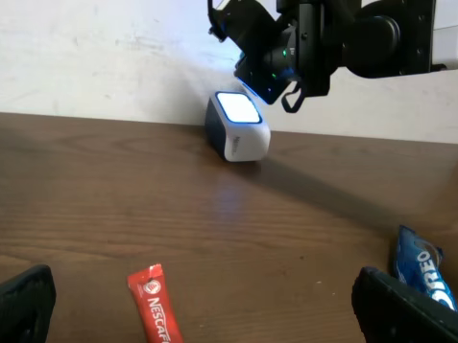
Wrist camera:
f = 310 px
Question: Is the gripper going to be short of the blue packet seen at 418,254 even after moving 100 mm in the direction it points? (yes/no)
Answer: Yes

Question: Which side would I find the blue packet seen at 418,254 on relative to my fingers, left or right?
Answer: Pretty sure it's right.

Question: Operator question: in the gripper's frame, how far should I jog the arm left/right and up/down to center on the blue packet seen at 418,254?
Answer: Move the gripper 234 mm to the right and 154 mm down.

